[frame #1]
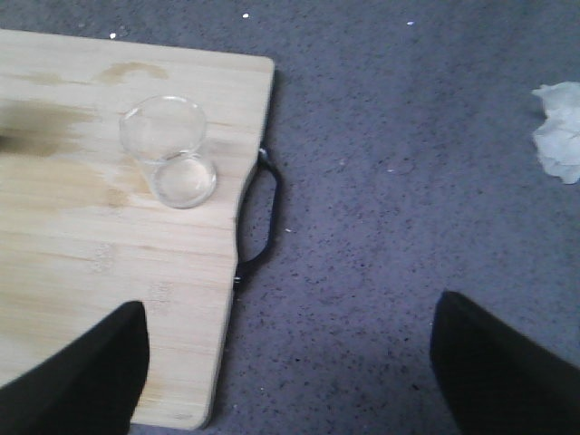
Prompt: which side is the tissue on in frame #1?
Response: Right

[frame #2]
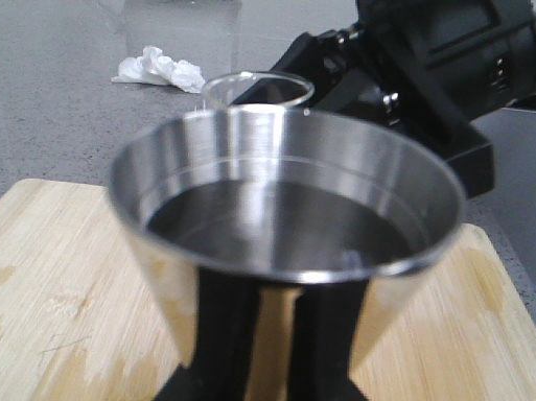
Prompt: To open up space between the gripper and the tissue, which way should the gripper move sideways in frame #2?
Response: Right

